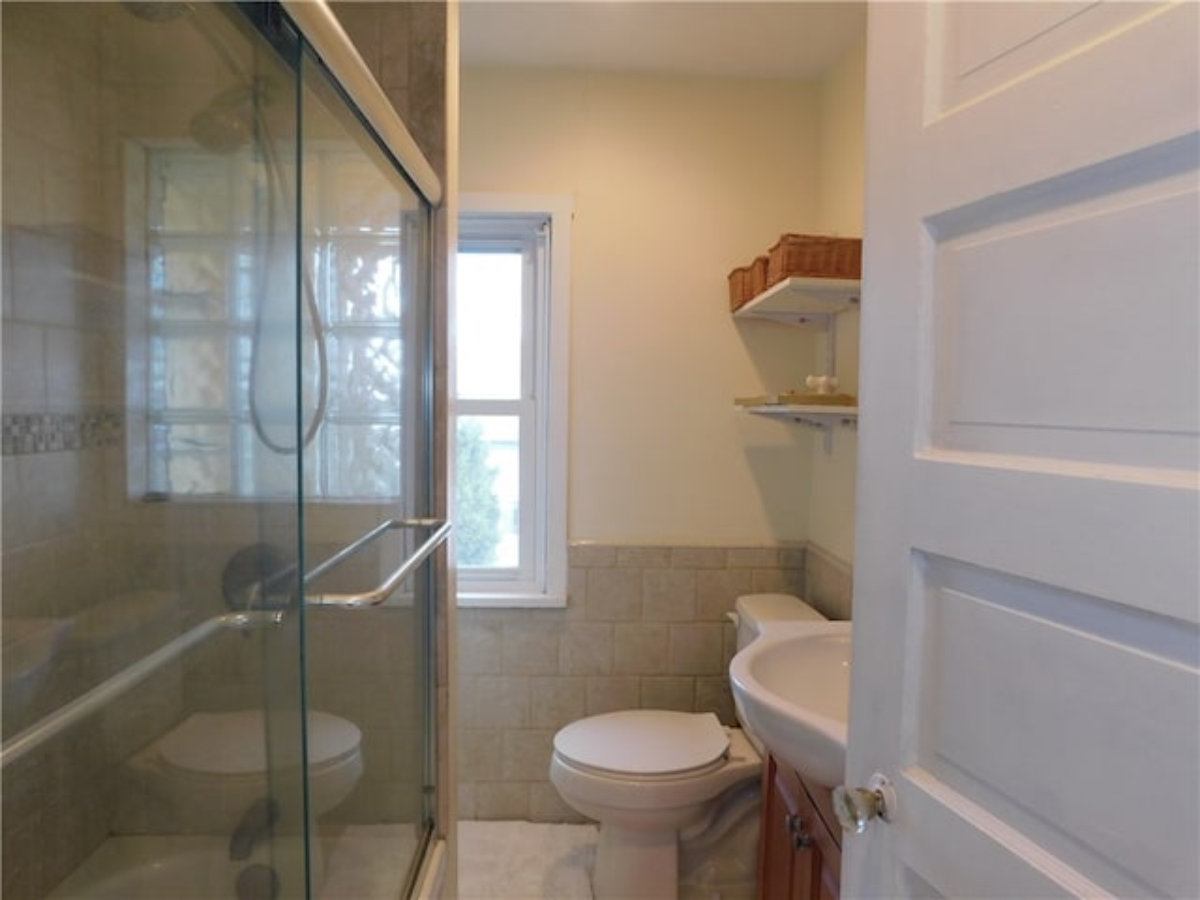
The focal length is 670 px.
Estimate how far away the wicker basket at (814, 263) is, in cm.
164.8
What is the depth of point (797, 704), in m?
1.46
